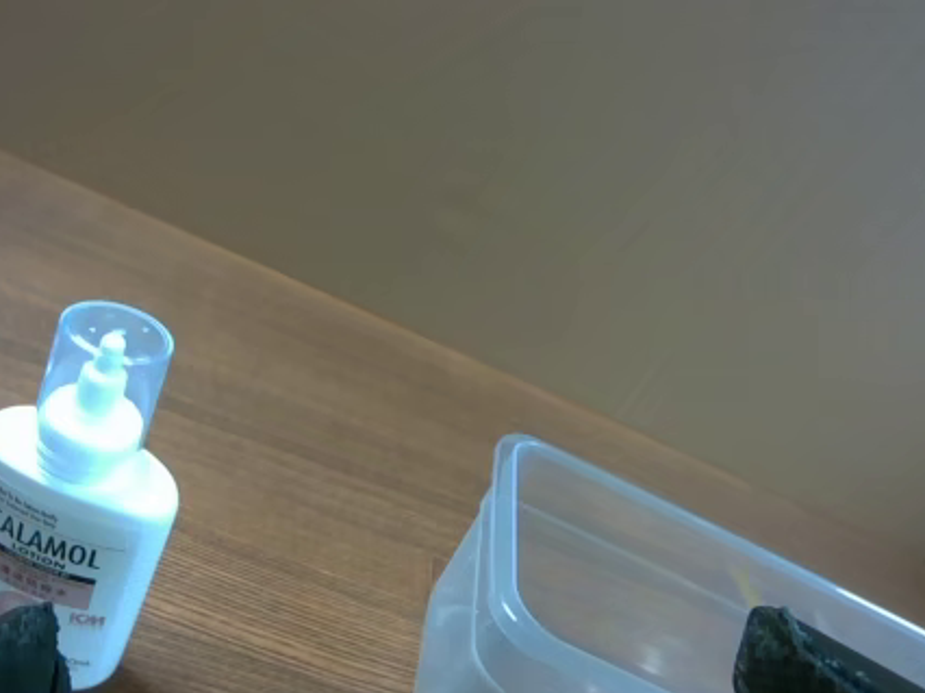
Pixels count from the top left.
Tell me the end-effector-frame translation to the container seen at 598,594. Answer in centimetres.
10.1 cm right, 18.4 cm down, 21.3 cm forward

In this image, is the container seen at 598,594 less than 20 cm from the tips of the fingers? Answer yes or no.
no

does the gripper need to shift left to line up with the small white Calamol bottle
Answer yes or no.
yes

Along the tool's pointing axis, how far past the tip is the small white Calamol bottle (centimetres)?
9.0 cm

